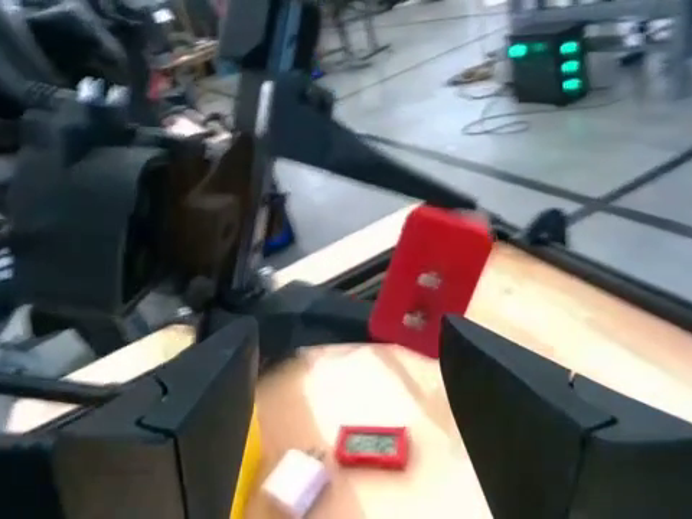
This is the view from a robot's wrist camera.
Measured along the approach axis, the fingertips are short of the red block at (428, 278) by 4.2 cm.
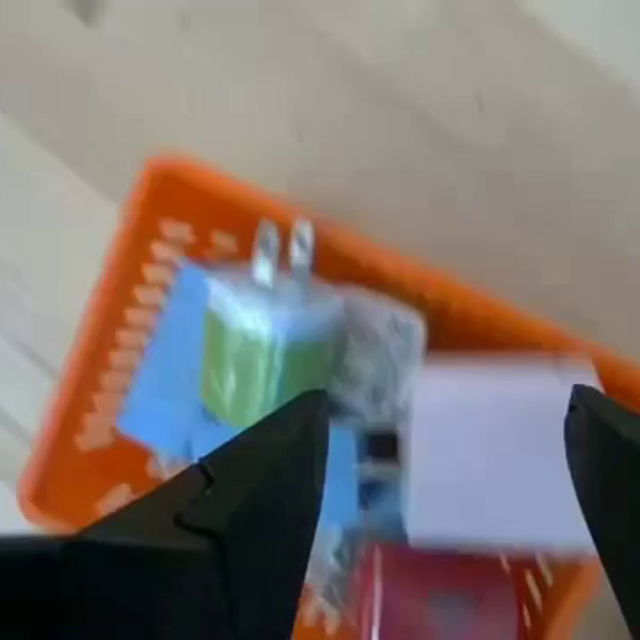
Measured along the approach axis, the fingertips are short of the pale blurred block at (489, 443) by 1.4 cm.
